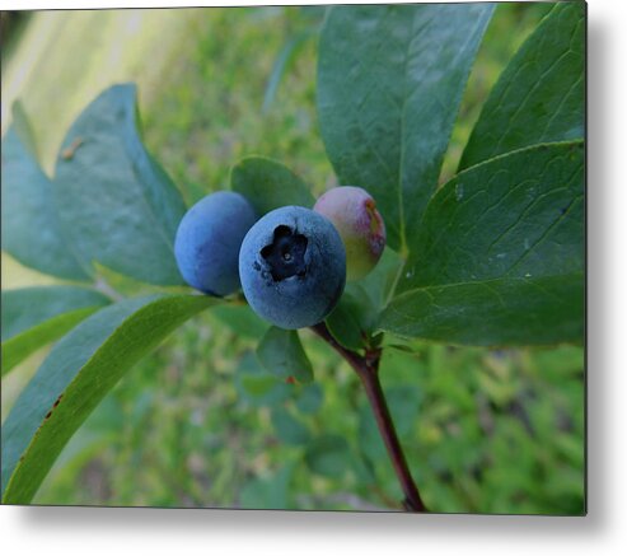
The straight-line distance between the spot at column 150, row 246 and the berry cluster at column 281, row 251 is five centimetres.
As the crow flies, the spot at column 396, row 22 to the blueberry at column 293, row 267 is five centimetres.
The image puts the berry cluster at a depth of thirteen centimetres.
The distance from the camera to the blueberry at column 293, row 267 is thirteen centimetres.
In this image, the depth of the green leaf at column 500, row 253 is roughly thirteen centimetres.
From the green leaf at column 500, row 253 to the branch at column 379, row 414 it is three centimetres.
